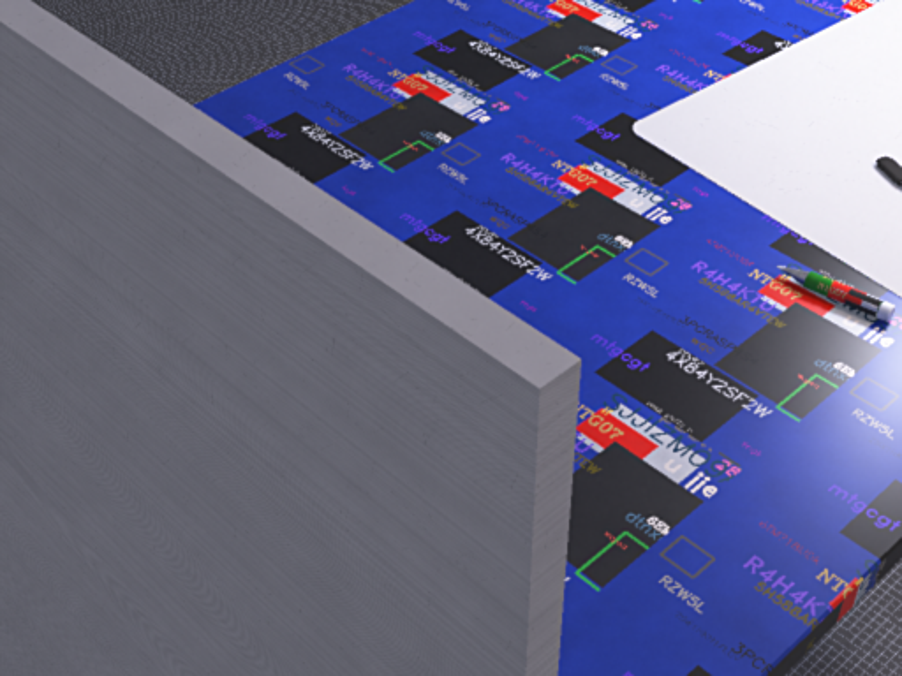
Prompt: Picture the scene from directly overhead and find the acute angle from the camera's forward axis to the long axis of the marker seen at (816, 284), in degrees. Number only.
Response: 52

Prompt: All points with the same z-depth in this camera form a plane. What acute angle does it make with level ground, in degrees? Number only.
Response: 48

